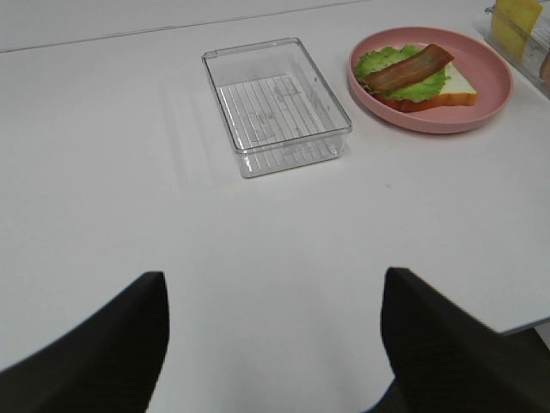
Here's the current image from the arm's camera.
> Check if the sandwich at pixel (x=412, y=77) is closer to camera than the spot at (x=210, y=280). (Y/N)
N
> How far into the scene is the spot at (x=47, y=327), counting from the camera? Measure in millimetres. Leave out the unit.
367
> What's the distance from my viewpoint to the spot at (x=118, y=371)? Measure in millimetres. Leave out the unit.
85
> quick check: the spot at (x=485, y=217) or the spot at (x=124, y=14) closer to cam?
spot at (x=485, y=217)
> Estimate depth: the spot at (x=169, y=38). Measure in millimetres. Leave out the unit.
660
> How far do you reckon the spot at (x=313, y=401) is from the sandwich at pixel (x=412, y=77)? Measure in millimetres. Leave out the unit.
399
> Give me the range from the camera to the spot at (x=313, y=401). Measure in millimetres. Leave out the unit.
330
